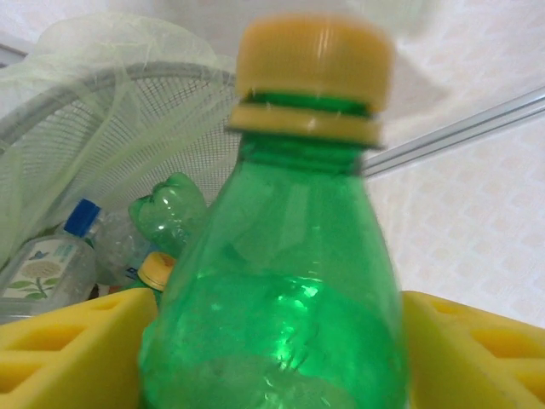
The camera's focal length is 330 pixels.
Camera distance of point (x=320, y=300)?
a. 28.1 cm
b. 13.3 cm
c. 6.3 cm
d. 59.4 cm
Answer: c.
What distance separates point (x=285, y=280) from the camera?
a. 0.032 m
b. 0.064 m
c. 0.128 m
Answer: b.
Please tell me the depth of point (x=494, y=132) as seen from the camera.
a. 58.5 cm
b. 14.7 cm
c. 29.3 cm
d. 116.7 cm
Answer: a.
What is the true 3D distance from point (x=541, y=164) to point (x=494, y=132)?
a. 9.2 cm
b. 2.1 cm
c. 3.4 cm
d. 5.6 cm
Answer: a.
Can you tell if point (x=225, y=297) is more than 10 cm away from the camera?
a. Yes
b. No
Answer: b.
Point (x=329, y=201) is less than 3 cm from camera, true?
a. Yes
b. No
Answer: b.
